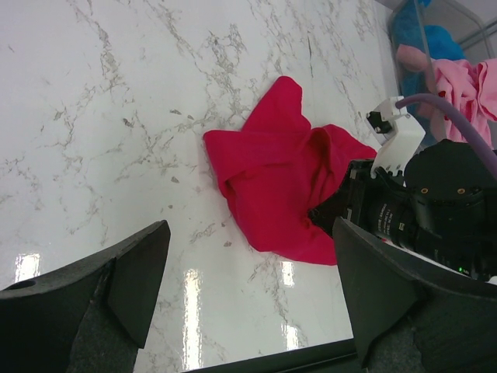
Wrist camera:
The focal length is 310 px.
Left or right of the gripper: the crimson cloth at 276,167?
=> right
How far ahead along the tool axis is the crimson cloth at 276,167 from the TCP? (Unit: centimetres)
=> 20.1 centimetres
